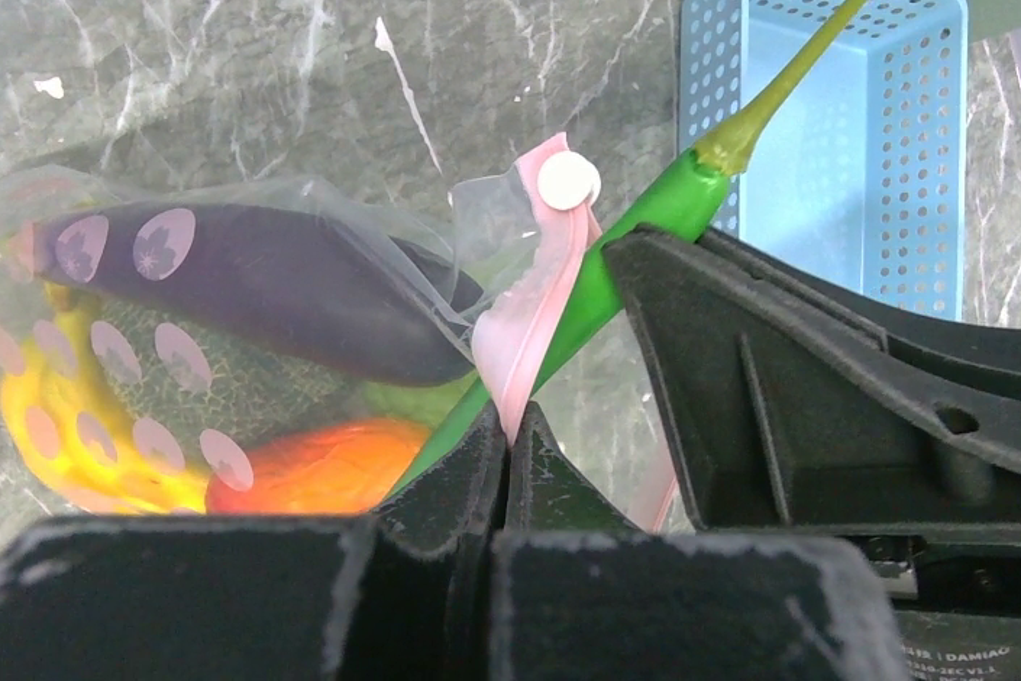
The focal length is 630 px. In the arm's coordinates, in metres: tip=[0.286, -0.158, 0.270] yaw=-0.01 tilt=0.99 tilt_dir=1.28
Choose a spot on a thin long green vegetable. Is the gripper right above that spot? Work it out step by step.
Thin long green vegetable: pixel (678, 203)
Spot straight below the gripper: (371, 382)
Error right in the image ≈ 0.027 m
Error up in the image ≈ 0.046 m
Image right, in the arm's axes = (cos(yaw), sin(yaw)) = (cos(-0.01), sin(-0.01)) = (1.000, -0.010)
Image up, in the arm's axes = (-sin(yaw), cos(yaw)) = (0.010, 1.000)
Move = error right · image right + error up · image up = 0.027 · (1.000, -0.010) + 0.046 · (0.010, 1.000) = (0.027, 0.046) m
New position = tip + move = (0.286, -0.158) + (0.027, 0.046) = (0.313, -0.112) m
Distance to move = √(0.027² + 0.046²) = 0.053 m
Lined up (within 0.02 m)? 0.053 ≥ 0.02, so no
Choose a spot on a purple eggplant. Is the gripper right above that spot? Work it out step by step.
Purple eggplant: pixel (270, 274)
Spot straight below the gripper: (371, 382)
Error right in the image ≈ -0.056 m
Error up in the image ≈ 0.037 m
Image right, in the arm's axes = (cos(yaw), sin(yaw)) = (cos(-0.01), sin(-0.01)) = (1.000, -0.010)
Image up, in the arm's axes = (-sin(yaw), cos(yaw)) = (0.010, 1.000)
Move = error right · image right + error up · image up = -0.056 · (1.000, -0.010) + 0.037 · (0.010, 1.000) = (-0.056, 0.038) m
New position = tip + move = (0.286, -0.158) + (-0.056, 0.038) = (0.230, -0.120) m
Distance to move = √((-0.056)² + 0.038²) = 0.068 m
Lined up (within 0.02 m)? 0.068 ≥ 0.02, so no
